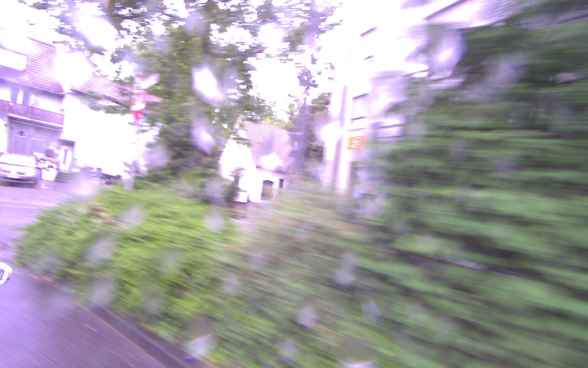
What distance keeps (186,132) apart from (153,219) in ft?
9.72

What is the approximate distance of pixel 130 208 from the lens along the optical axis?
4241mm

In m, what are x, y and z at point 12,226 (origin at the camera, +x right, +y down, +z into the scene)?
(-6.73, 0.79, 7.18)

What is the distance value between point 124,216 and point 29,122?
27815 millimetres

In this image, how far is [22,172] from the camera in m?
16.3

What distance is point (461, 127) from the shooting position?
1.77 metres

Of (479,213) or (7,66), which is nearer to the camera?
(479,213)

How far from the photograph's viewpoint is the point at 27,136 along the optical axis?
24250 millimetres

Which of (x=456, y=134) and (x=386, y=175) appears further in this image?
(x=386, y=175)

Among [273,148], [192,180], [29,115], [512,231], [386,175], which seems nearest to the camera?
[512,231]

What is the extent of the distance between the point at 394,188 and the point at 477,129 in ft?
2.15

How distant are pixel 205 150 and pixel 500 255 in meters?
6.15

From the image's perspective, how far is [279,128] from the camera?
4910 cm

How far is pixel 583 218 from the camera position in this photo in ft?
4.56

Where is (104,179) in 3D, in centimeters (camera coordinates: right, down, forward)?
(-1588, -100, 2512)

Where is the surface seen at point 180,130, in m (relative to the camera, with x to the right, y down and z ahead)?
(-2.46, -1.27, 6.49)

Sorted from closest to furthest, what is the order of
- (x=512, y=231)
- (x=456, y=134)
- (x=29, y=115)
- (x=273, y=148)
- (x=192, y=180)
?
1. (x=512, y=231)
2. (x=456, y=134)
3. (x=192, y=180)
4. (x=29, y=115)
5. (x=273, y=148)

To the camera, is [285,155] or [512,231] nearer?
[512,231]

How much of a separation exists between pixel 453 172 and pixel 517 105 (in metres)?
0.48

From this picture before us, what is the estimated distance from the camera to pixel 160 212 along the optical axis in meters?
3.75

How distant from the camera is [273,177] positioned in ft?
118

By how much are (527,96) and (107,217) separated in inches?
167

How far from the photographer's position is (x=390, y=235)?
219 cm
